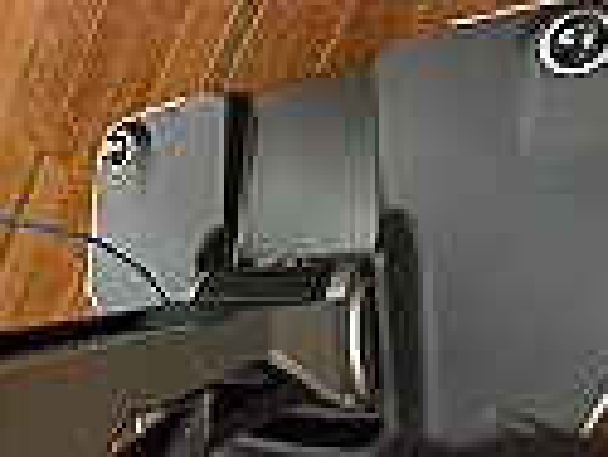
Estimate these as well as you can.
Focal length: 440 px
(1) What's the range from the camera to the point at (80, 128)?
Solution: Looking through the camera, the point at (80, 128) is about 104.8 cm away.
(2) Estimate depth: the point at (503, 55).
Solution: From the look of it, the point at (503, 55) is 41.5 cm from the camera.
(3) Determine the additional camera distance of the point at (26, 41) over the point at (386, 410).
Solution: The range offset of the point at (26, 41) beyond the point at (386, 410) is 74.1 cm.
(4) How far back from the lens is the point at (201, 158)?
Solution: The distance between the lens and the point at (201, 158) is 54.1 cm.
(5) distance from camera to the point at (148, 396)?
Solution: Measured from the camera, the point at (148, 396) is 18.8 cm away.
